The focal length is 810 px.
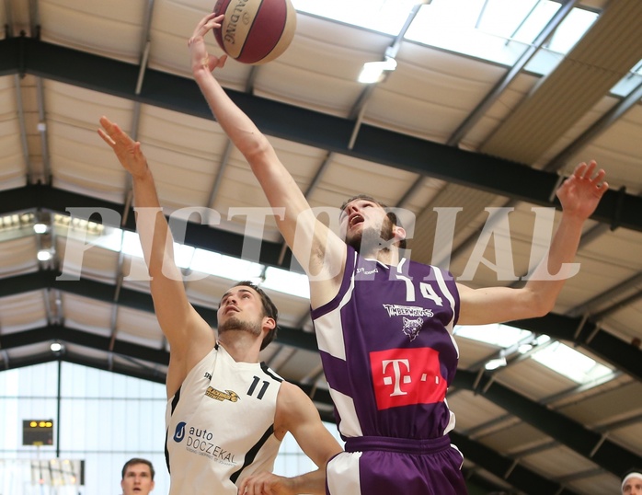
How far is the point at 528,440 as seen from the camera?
24.7 metres

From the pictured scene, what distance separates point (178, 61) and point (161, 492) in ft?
59.2

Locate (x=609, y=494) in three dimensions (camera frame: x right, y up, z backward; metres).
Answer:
(8.78, -7.52, -24.67)

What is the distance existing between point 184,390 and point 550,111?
775 centimetres

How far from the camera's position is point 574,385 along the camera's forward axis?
65.4 ft

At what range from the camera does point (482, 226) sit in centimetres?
1424

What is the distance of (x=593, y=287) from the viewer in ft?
50.8

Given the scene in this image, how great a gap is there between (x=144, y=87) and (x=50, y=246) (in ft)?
34.7

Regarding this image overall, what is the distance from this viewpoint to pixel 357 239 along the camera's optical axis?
357 cm

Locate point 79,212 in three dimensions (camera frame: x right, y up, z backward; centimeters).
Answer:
(-558, 80, -1872)

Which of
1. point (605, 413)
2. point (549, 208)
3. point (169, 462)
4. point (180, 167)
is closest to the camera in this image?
point (169, 462)

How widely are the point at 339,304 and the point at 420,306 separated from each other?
314 mm

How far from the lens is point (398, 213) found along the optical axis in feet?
45.4

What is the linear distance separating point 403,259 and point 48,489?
14.2m

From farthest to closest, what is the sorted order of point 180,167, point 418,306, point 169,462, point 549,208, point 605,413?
1. point 605,413
2. point 180,167
3. point 549,208
4. point 169,462
5. point 418,306

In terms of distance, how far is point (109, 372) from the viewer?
28.8m

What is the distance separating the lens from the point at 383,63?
10.6m

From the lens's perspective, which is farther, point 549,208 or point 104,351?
point 104,351

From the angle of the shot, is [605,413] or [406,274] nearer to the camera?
[406,274]

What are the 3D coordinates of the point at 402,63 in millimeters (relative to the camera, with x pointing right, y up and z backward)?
(1097, 2472, -10914)

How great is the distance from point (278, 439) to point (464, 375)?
57.9 ft

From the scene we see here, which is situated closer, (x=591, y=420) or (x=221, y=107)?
(x=221, y=107)

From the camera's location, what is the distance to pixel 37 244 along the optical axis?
21.5m
